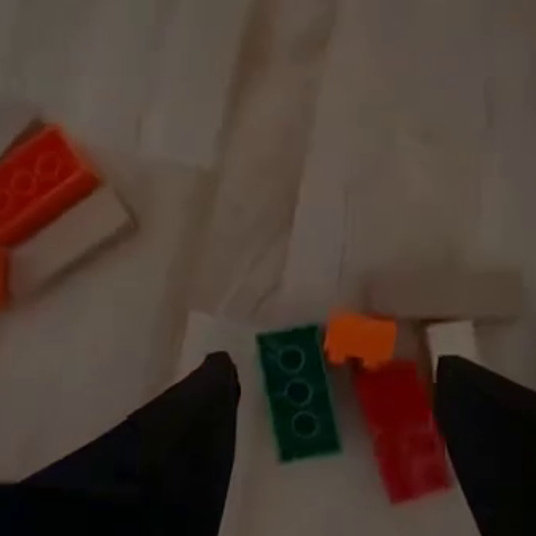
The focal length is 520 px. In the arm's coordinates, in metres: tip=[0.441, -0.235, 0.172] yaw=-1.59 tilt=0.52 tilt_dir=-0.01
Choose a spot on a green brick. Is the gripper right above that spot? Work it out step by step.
Green brick: at (297, 390)
Spot straight below the gripper: (320, 382)
Error right in the image ~ -0.011 m
Error up in the image ~ -0.004 m
Image right, in the arm's axes = (cos(yaw), sin(yaw)) = (cos(-1.59), sin(-1.59)) = (-0.019, -1.000)
Image up, in the arm's axes = (-sin(yaw), cos(yaw)) = (1.000, -0.019)
Move = error right * image right + error up * image up = -0.011 * (-0.019, -1.000) + (-0.004) * (1.000, -0.019) = (-0.004, 0.011) m
New position = tip + move = (0.441, -0.235) + (-0.004, 0.011) = (0.437, -0.224) m
Length of the move = sqrt((-0.004)**2 + 0.011**2) = 0.012 m
Lined up (within 0.02 m)? 0.012 < 0.02, so yes
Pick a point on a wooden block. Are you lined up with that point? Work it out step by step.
Wooden block: at (94, 222)
Spot straight below the gripper: (320, 382)
Error right in the image ~ -0.119 m
Error up in the image ~ 0.084 m
Image right, in the arm's axes = (cos(yaw), sin(yaw)) = (cos(-1.59), sin(-1.59)) = (-0.019, -1.000)
Image up, in the arm's axes = (-sin(yaw), cos(yaw)) = (1.000, -0.019)
Move = error right * image right + error up * image up = -0.119 * (-0.019, -1.000) + 0.084 * (1.000, -0.019) = (0.086, 0.117) m
New position = tip + move = (0.441, -0.235) + (0.086, 0.117) = (0.527, -0.118) m
Length of the move = sqrt(0.086**2 + 0.117**2) = 0.145 m
Lined up (within 0.02 m)? 0.145 >= 0.02, so no
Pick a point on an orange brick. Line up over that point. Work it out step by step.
Orange brick: at (42, 177)
Spot straight below the gripper: (320, 382)
Error right in the image ~ -0.145 m
Error up in the image ~ 0.106 m
Image right, in the arm's axes = (cos(yaw), sin(yaw)) = (cos(-1.59), sin(-1.59)) = (-0.019, -1.000)
Image up, in the arm's axes = (-sin(yaw), cos(yaw)) = (1.000, -0.019)
Move = error right * image right + error up * image up = -0.145 * (-0.019, -1.000) + 0.106 * (1.000, -0.019) = (0.109, 0.143) m
New position = tip + move = (0.441, -0.235) + (0.109, 0.143) = (0.550, -0.092) m
Length of the move = sqrt(0.109**2 + 0.143**2) = 0.180 m
Lined up to begin with (within 0.02 m)? 0.180 >= 0.02, so no
